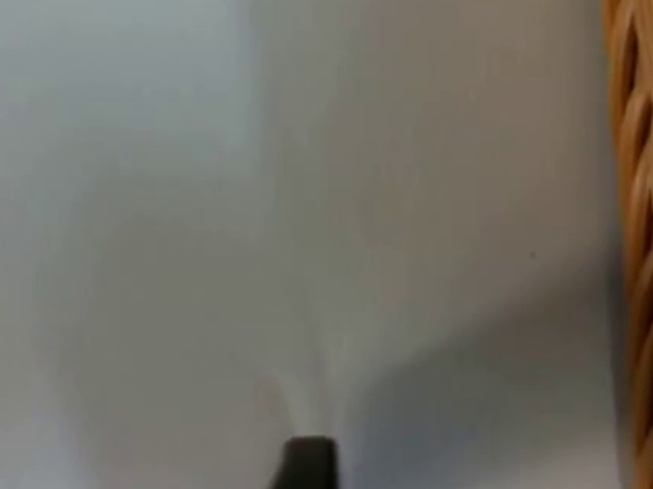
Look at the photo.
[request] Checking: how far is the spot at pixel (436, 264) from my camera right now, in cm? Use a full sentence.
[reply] The camera is separated from the spot at pixel (436, 264) by 12.7 centimetres.
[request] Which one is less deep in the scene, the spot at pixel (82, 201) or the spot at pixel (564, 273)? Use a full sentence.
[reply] Of the spot at pixel (82, 201) and the spot at pixel (564, 273), the lower depth value goes to the spot at pixel (82, 201).
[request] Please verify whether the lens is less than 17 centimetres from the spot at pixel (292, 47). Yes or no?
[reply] yes
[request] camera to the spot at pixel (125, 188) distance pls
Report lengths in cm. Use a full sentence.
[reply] The distance between the lens and the spot at pixel (125, 188) is 11.1 centimetres.
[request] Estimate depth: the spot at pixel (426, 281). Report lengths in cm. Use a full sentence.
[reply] The spot at pixel (426, 281) is at a depth of 12.7 centimetres.
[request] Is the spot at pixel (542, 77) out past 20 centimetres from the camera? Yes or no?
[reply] no
